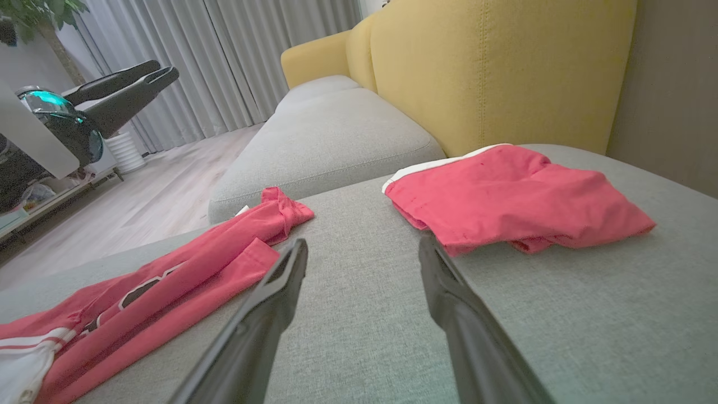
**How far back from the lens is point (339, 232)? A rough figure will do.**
29 cm

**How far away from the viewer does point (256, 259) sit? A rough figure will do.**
25 cm

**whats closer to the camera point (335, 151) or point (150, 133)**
point (335, 151)

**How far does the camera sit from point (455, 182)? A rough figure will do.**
26 cm

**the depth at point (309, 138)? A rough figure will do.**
71 cm

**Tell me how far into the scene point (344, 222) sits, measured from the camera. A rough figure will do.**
30 cm

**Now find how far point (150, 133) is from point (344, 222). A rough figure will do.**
403 cm

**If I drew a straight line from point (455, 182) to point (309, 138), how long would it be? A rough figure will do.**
53 cm

